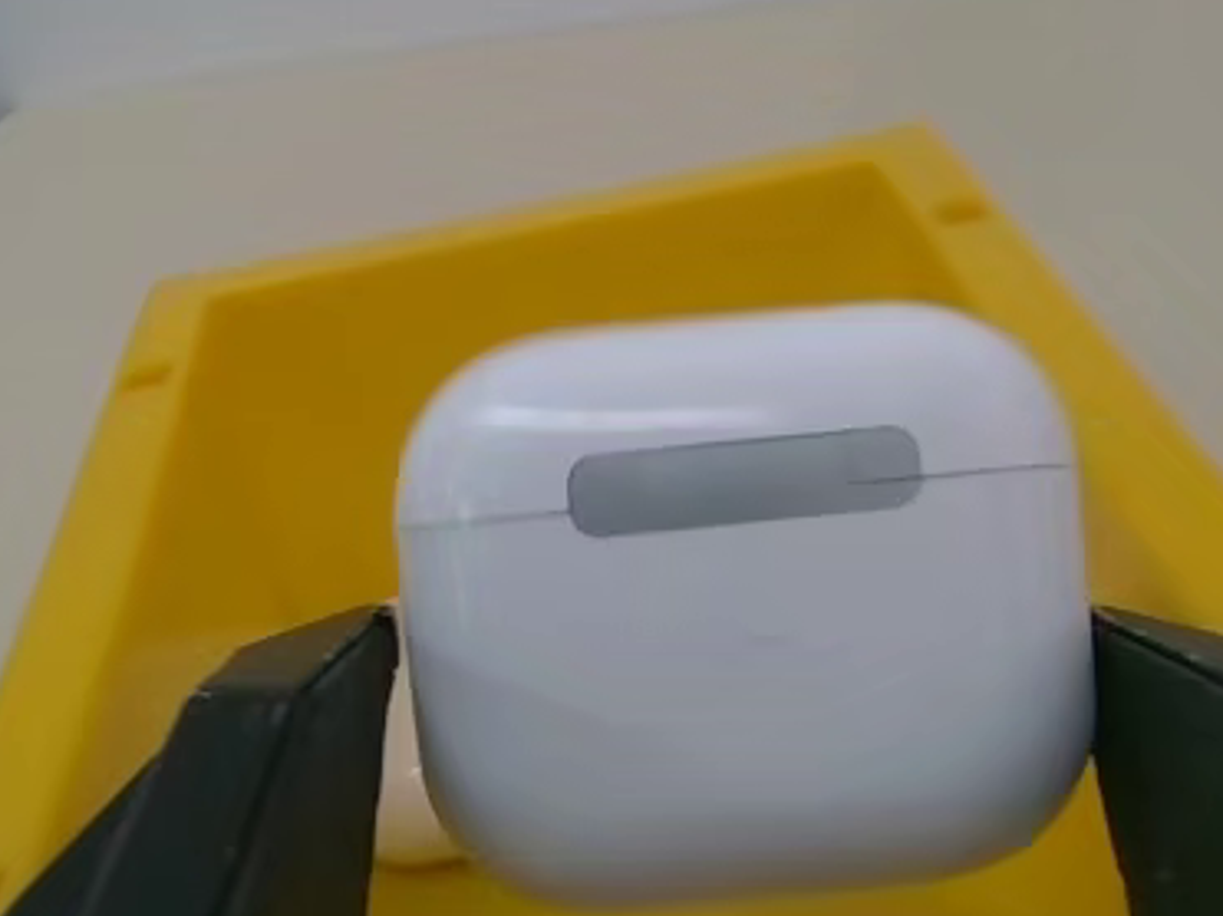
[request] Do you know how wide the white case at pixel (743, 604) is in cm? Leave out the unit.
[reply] 4.9
